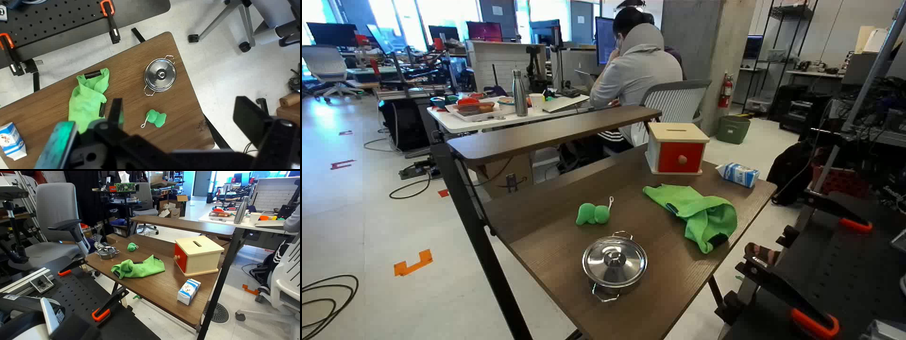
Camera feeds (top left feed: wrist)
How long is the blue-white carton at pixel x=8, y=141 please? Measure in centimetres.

11.2

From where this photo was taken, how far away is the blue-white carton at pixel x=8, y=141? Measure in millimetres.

578

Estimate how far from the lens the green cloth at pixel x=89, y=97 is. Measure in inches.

23.1

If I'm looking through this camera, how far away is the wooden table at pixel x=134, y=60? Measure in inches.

25.3

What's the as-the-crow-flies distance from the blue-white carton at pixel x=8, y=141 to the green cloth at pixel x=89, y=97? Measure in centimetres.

25.7

